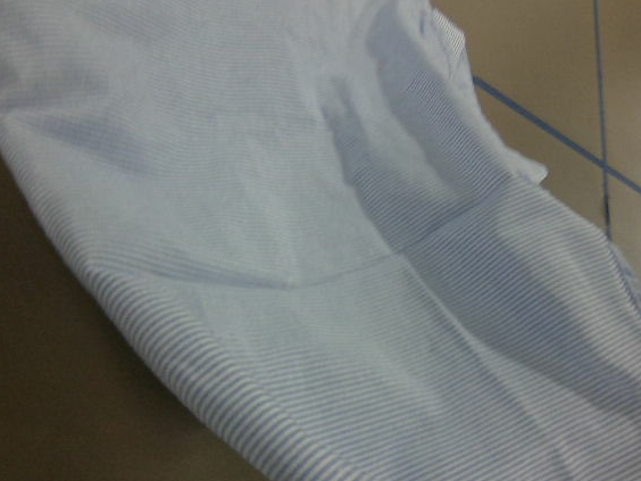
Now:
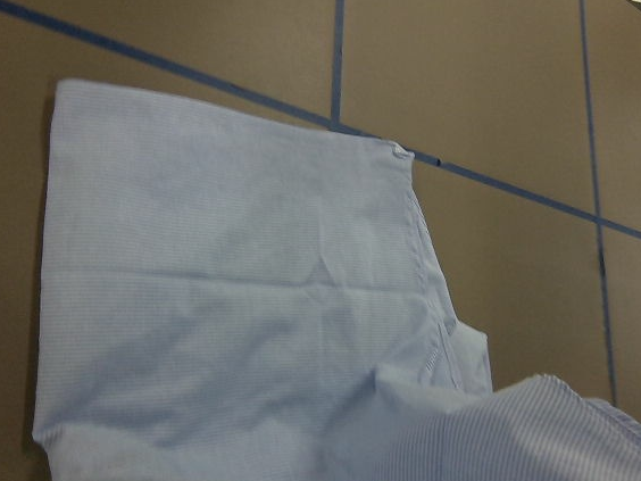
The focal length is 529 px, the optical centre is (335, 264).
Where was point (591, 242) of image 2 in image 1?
[599, 188]
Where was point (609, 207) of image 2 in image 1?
[615, 157]
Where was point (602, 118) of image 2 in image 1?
[608, 68]
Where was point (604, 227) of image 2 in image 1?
[609, 175]
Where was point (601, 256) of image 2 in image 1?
[608, 204]
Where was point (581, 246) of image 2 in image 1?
[591, 189]
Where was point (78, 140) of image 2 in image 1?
out of view
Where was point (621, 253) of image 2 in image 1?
[623, 203]
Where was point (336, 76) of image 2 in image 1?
out of view
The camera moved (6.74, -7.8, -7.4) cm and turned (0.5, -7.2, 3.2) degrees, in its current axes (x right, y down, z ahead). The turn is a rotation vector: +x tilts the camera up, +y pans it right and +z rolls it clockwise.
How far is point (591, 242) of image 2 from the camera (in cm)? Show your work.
Same point in image 1: (599, 188)
Lens distortion: small
Corrected for the turn = (599, 188) rotated by (-0.5, 7.2, -3.2) degrees = (683, 170)
Disparity in x = 683 − 591 = 92 px
Pixels from centre = 683 − 335 = 348 px
Depth = (focal length × move right − pixels from centre × move ahead) / disparity = (529 × 6.74 − 348 × (-7.4)) / 92 = (3565.46 − (-2575.2)) / 92 = 6140.66 / 92 = 66.7 cm
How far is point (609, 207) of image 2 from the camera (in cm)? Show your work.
Same point in image 1: (615, 157)
Lens distortion: small
Corrected for the turn = (615, 157) rotated by (-0.5, 7.2, -3.2) degrees = (699, 135)
Disparity in x = 699 − 609 = 90 px
Pixels from centre = 699 − 335 = 364 px
Depth = (focal length × move right − pixels from centre × move ahead) / disparity = (529 × 6.74 − 364 × (-7.4)) / 90 = (3565.46 − (-2693.6)) / 90 = 6259.06 / 90 = 69.5 cm
